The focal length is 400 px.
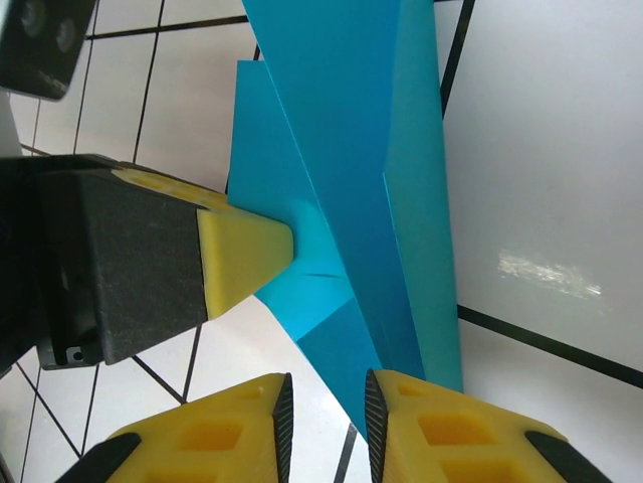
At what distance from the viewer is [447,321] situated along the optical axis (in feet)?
0.395

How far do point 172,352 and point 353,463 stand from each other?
122 mm

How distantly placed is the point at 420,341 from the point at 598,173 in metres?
0.065

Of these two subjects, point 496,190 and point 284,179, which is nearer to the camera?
point 496,190

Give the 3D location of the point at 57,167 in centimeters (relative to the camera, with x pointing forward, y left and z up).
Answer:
(12.5, 8.4, 2.5)

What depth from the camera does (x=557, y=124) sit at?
0.365 feet

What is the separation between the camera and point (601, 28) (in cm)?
10.6

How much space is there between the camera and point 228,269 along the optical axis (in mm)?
123

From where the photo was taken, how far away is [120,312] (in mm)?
117

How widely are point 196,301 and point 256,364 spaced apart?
0.233 ft

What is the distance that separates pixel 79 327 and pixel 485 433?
119mm

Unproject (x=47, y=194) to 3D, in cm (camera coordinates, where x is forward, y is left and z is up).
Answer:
(11.4, 7.9, 1.5)

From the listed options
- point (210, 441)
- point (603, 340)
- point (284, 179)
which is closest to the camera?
point (210, 441)

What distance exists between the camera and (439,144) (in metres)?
0.128

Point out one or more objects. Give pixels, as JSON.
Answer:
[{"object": "plane", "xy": [342, 131]}]

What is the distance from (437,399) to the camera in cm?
7.4

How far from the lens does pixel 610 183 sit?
0.103 metres

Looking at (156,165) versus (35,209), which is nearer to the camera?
(35,209)
